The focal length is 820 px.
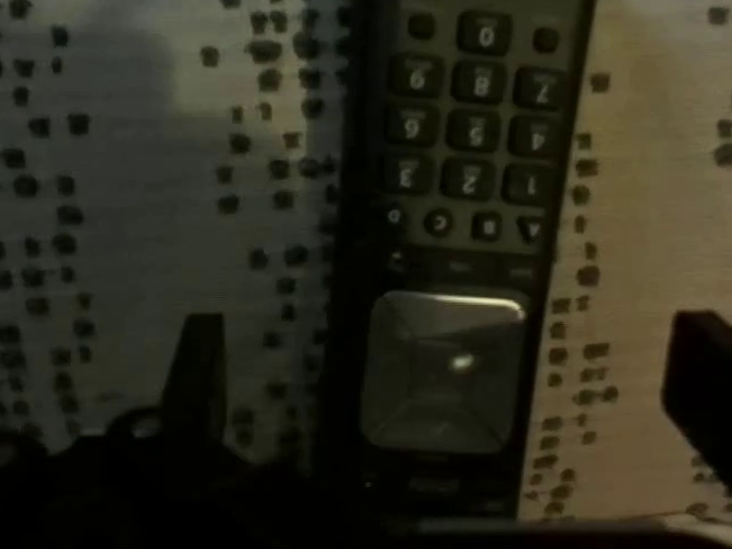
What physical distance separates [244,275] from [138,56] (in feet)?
0.179

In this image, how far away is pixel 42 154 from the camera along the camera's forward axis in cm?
17.6

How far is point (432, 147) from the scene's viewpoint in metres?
0.169

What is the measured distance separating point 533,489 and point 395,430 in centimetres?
6.7

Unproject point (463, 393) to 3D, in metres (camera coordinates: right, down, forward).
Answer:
(0.021, 0.026, 0.182)

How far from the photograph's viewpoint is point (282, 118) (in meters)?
0.183

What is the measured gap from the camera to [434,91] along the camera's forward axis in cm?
16.6

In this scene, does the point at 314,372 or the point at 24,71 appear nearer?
the point at 24,71

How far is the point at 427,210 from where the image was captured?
0.563 ft

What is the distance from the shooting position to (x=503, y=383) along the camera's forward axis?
18.2 centimetres

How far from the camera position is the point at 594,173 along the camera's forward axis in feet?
0.654

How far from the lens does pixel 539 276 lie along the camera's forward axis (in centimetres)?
17.9

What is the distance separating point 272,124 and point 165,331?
0.178ft

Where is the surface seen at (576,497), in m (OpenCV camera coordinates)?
(0.057, 0.061, 0.235)

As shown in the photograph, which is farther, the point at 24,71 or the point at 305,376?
the point at 305,376

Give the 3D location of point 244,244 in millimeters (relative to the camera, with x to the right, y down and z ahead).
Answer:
(-28, -7, 187)

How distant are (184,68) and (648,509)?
0.174 meters

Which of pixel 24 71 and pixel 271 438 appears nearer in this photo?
pixel 24 71

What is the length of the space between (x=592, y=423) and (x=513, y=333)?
0.188 feet

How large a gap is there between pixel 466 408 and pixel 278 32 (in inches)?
3.66

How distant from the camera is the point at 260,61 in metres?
0.181
